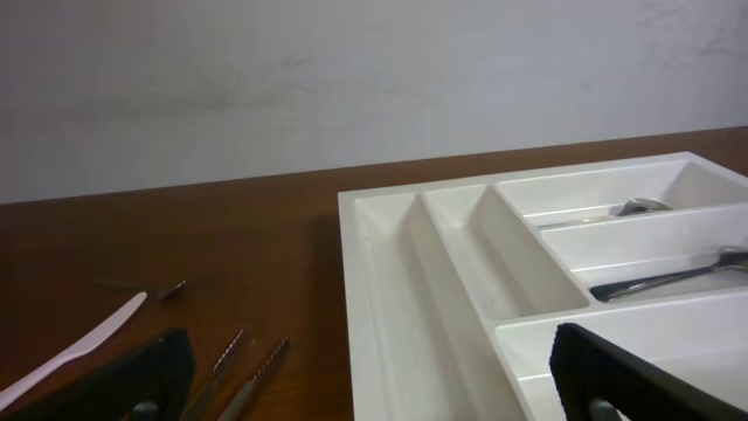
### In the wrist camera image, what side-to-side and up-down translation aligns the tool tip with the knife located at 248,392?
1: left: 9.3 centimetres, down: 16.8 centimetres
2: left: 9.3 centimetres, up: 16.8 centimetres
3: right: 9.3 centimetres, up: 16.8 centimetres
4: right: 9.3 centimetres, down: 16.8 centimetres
1

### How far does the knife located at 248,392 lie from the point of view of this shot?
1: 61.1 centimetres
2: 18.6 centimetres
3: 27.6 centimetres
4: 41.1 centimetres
3

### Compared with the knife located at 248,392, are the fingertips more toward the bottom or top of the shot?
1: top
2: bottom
1

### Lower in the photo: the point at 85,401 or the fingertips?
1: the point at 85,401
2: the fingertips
1

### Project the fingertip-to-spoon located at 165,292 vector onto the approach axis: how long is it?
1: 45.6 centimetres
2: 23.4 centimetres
2

